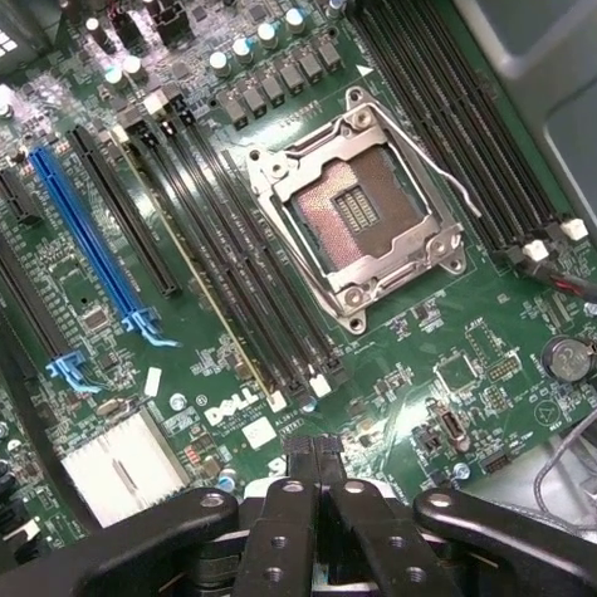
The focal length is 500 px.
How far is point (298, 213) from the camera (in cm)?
23.5
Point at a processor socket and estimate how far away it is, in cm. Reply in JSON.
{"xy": [353, 204], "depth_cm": 23.6}
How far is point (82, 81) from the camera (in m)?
0.238
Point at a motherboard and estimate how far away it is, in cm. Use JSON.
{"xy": [230, 229], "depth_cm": 23.5}
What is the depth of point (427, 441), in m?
0.232
